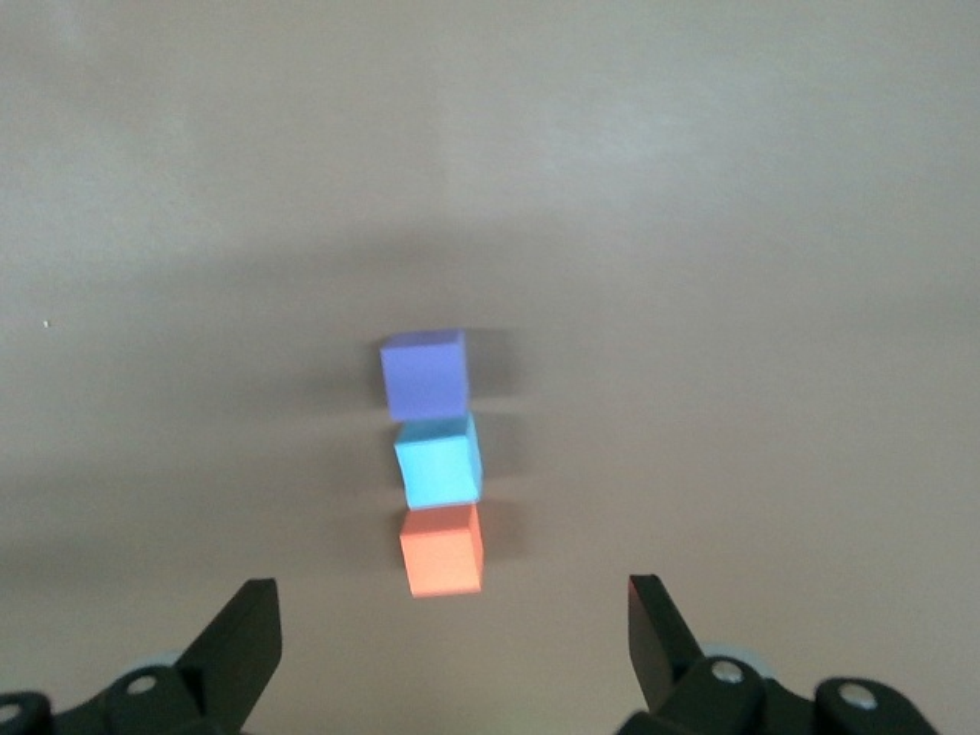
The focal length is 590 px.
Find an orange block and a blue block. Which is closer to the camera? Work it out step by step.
Orange block: pixel (440, 536), depth ≈ 51.7 cm
Blue block: pixel (423, 363), depth ≈ 46.9 cm
Comparison: 46.9 < 51.7
Closer to the camera: blue block
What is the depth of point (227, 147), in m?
0.48
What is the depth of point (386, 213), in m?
0.49
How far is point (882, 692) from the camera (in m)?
0.09
